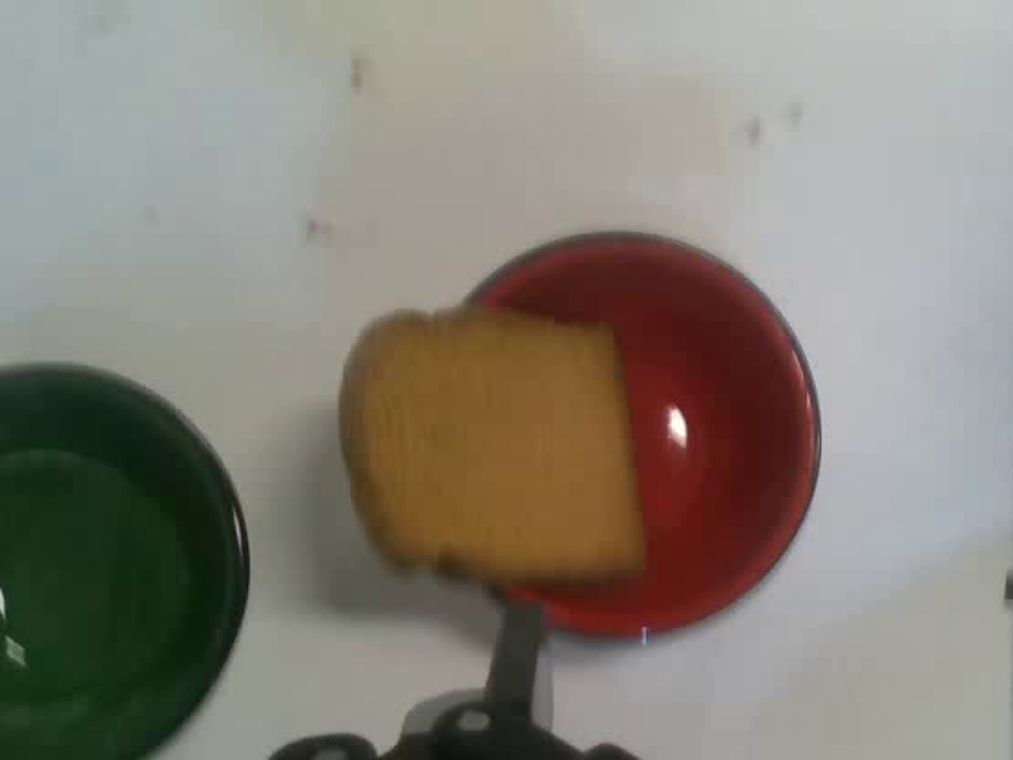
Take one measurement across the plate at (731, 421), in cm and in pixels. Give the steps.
Real size ≈ 16.1 cm
Opposite edges: (624, 235), (690, 626)
Size in the image = sqrt((690 - 624)^2 + (626 - 235)^2) = 397 px
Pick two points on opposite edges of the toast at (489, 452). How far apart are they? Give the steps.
Real size ≈ 10.2 cm
Opposite edges: (483, 310), (496, 583)
Size in the image = sqrt((496 - 483)^2 + (583 - 310)^2) = 273 px
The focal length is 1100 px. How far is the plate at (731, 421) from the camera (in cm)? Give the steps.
Depth = focal length * real size / size in the image = 1100 * 16.1 / 397 = 44.6 cm
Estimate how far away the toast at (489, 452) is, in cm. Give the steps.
Depth = focal length * real size / size in the image = 1100 * 10.2 / 273 = 41.1 cm
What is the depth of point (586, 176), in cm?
48.3
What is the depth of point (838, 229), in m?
0.489
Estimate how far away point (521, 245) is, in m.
0.478
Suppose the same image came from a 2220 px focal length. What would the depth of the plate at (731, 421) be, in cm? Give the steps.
Depth = focal length * real size / size in the image = 2220 * 16.1 / 397 = 90.0 cm
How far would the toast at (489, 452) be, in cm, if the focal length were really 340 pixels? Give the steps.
Depth = focal length * real size / size in the image = 340 * 10.2 / 273 = 12.7 cm
